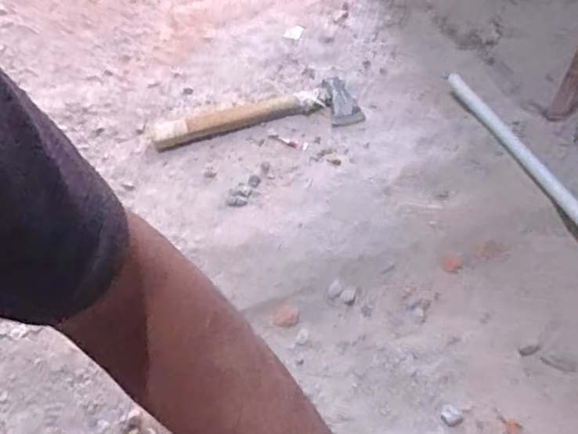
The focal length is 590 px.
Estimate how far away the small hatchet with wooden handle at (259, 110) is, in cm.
85.2
